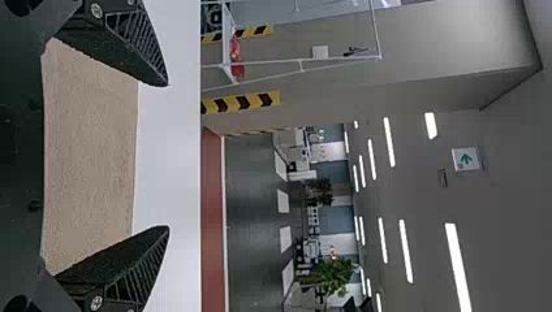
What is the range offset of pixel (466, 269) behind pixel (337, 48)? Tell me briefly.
1.06 meters more distance.

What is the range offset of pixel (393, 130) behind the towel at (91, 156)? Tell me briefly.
5.65 meters more distance.

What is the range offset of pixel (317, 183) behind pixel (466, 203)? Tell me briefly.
10.81 meters more distance.

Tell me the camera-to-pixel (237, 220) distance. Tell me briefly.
About 3.60 meters from the camera.

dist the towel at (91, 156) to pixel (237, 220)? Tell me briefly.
About 3.39 meters, straight-line.

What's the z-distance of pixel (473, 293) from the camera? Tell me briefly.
I'd estimate 3.24 meters.

